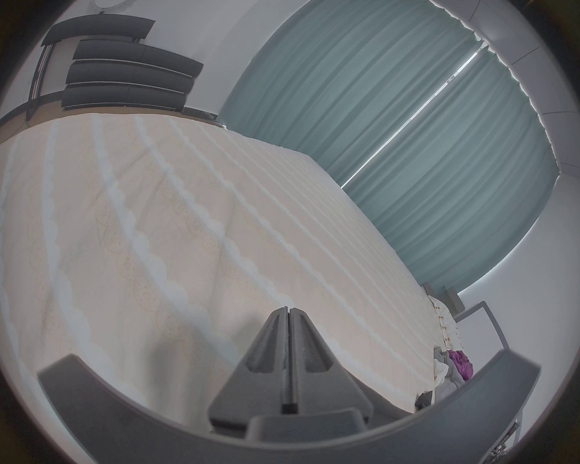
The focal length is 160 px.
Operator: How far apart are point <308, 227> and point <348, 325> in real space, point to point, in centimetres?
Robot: 19.3 centimetres
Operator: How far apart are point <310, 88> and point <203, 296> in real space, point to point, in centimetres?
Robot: 169.7 centimetres
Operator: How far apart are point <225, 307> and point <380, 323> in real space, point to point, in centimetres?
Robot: 30.5 centimetres
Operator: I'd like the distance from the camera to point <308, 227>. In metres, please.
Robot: 0.317 metres
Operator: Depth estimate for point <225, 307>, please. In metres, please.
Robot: 0.121 metres
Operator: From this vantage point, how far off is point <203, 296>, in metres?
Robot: 0.115 metres
